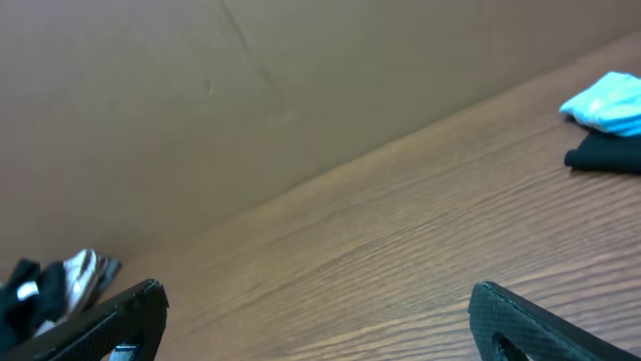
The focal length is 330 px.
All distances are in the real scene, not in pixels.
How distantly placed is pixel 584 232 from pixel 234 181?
1.841ft

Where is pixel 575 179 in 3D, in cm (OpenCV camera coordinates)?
(26.5, 0.1, 33.0)

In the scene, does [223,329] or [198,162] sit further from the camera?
[198,162]

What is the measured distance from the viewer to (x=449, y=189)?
420 millimetres

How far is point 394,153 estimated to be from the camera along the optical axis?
22.71 inches

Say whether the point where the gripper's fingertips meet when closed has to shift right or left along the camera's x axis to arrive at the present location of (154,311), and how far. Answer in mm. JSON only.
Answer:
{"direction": "left", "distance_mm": 45}

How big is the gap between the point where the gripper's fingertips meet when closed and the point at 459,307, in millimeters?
236

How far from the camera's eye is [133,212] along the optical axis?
0.709 m

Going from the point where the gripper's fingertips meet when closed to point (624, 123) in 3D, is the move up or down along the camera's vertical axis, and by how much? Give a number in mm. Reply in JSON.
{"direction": "up", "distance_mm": 93}

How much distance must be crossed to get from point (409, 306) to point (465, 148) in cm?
27.3

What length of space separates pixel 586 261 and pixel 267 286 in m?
0.345

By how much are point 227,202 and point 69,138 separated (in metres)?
0.324

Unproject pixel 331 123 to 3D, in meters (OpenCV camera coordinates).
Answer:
(0.025, -0.104, 0.610)

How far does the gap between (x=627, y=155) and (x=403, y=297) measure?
0.813ft

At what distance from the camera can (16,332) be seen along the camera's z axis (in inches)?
21.86

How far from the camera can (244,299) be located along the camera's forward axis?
17.35 inches

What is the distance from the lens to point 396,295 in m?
0.325

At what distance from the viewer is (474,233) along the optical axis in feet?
1.113

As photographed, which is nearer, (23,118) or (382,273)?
(382,273)

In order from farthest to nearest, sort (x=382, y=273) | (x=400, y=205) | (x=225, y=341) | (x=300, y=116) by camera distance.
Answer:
(x=300, y=116), (x=400, y=205), (x=225, y=341), (x=382, y=273)

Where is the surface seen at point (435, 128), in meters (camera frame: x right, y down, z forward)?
(0.210, -0.090, 0.579)

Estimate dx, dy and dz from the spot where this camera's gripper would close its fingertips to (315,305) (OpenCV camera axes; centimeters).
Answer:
(-0.2, 10.8, 27.2)

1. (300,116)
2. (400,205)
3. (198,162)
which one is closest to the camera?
(400,205)

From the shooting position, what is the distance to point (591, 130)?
0.378 m

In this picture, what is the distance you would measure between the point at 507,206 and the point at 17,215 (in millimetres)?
949

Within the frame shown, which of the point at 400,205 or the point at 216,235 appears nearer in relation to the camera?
the point at 400,205

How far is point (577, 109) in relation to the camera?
0.384 m
